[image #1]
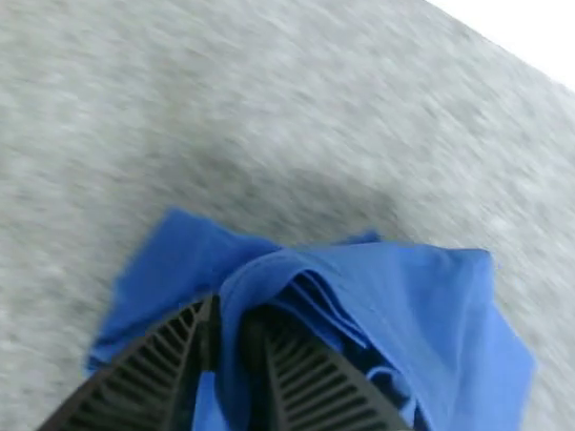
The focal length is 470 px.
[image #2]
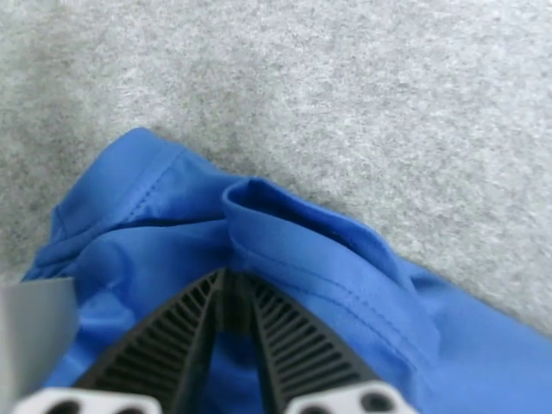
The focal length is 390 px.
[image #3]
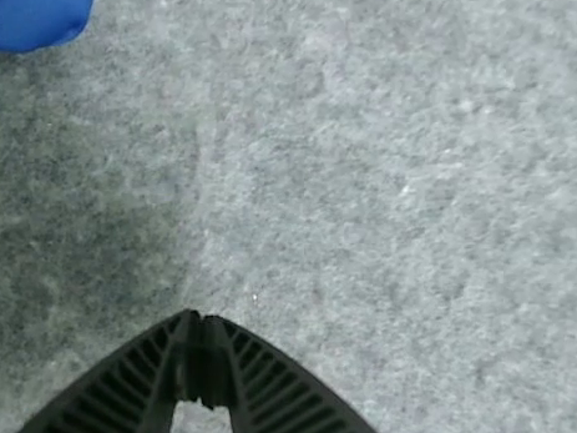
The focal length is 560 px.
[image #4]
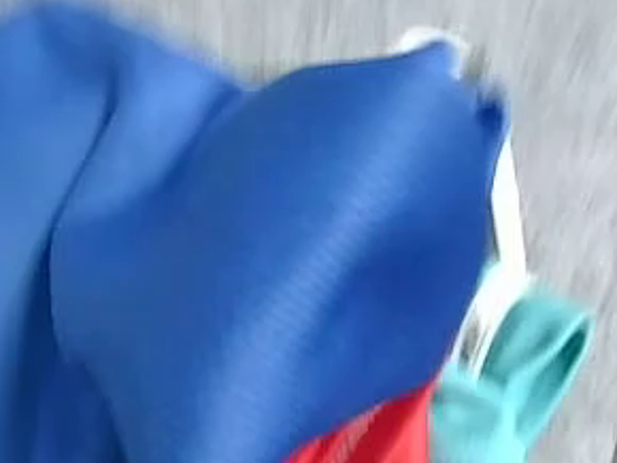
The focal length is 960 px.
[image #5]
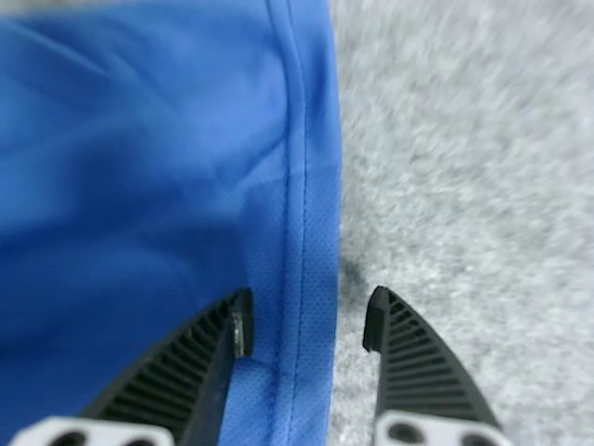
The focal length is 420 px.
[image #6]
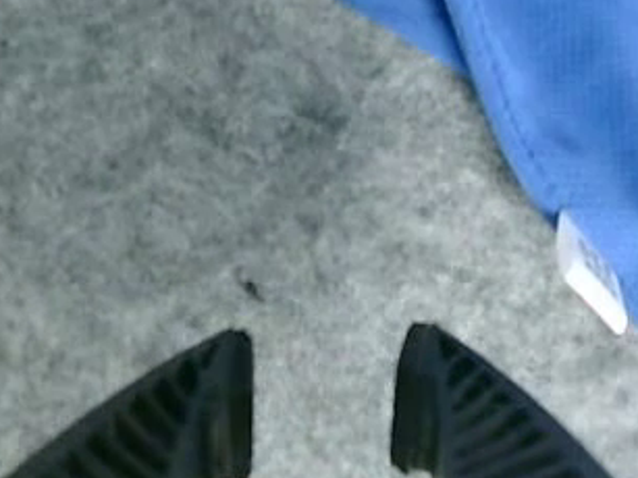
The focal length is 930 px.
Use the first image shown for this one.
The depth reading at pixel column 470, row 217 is 27cm.
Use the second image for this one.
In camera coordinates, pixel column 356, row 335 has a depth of 12cm.
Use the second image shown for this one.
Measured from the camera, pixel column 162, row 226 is 15cm away.
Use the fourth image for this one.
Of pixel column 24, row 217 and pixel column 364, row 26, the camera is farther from pixel column 364, row 26.
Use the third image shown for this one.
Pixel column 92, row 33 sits 19cm from the camera.
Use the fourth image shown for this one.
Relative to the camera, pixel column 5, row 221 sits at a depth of 26cm.
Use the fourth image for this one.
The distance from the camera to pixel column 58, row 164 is 27cm.
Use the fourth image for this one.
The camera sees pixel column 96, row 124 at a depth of 27cm.
